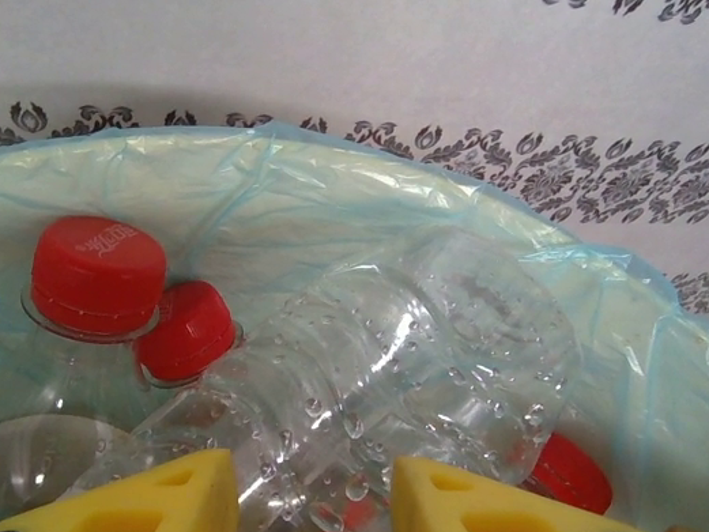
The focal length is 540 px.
(1) How far from the red cap at (97, 267) is the bin at (252, 208)? Give it in cm.
Solution: about 4.9 centimetres
(2) what is distance of the red cap at (97, 267) to the camera
Give it in cm.
Solution: about 12.0 centimetres
(3) From this photo, how wide is the red cap at (97, 267)? Give it in cm.
Solution: about 2.9 centimetres
